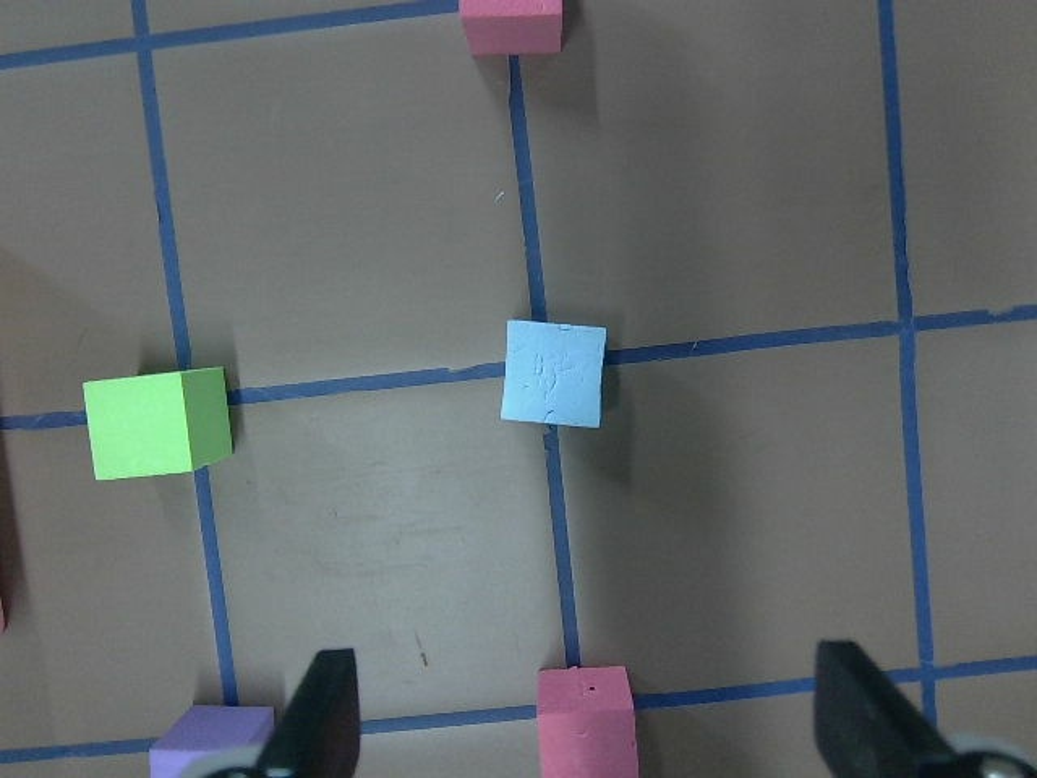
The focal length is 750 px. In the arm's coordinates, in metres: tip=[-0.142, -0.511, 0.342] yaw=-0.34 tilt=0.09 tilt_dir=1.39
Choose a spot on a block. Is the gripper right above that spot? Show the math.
Block: at (156, 425)
Going straight down, the gripper lands at: (553, 463)
Offset right in the image ≈ -0.237 m
Offset up in the image ≈ 0.035 m
Image right, in the arm's axes = (cos(yaw), sin(yaw)) = (cos(-0.34), sin(-0.34)) = (0.943, -0.333)
Image up, in the arm's axes = (-sin(yaw), cos(yaw)) = (0.333, 0.943)
Move = offset right × image right + offset up × image up = -0.237 × (0.943, -0.333) + 0.035 × (0.333, 0.943) = (-0.212, 0.112) m
Target = tip + move = (-0.142, -0.511) + (-0.212, 0.112) = (-0.354, -0.399) m
Length of the move = √((-0.212)² + 0.112²) = 0.240 m
Lined up (within 0.02 m)? 0.240 ≥ 0.02, so no
